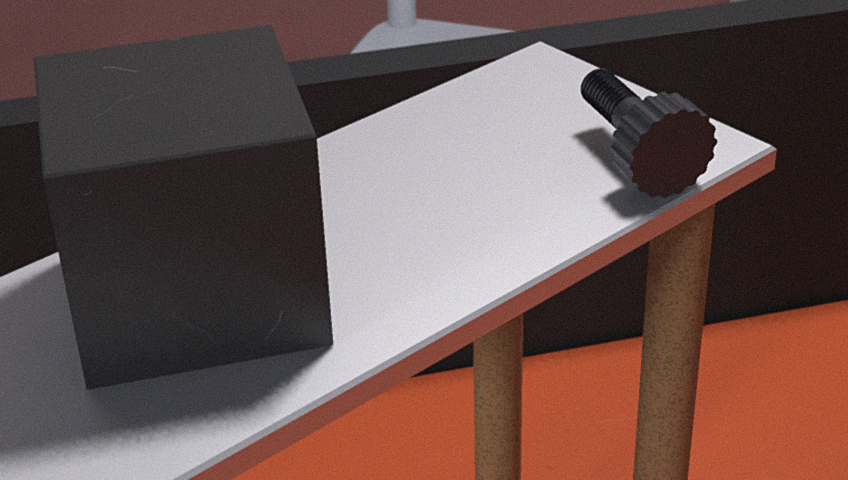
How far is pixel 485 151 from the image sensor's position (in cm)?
37.3

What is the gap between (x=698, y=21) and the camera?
0.565 meters

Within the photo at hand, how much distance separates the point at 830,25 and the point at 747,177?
0.751 feet

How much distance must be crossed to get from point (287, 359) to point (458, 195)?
73mm

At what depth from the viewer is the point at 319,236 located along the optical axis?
291 millimetres

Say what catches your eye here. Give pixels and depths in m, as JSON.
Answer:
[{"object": "cube", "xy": [184, 204], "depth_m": 0.279}]

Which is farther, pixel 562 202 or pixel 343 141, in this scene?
pixel 343 141

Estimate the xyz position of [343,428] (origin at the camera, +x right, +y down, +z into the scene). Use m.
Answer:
(-0.033, 0.077, 0.588)

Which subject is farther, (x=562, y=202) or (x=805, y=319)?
(x=805, y=319)

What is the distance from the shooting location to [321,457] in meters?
0.574

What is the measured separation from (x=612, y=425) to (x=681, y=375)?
0.197 m

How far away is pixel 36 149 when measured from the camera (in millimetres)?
519

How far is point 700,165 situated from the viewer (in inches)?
13.83

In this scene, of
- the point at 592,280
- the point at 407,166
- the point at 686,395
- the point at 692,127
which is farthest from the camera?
the point at 592,280

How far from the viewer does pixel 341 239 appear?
341mm

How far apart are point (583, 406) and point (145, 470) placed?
1.115 ft

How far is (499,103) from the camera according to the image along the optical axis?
395mm

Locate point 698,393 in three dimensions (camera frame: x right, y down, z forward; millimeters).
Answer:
(114, 64, 599)
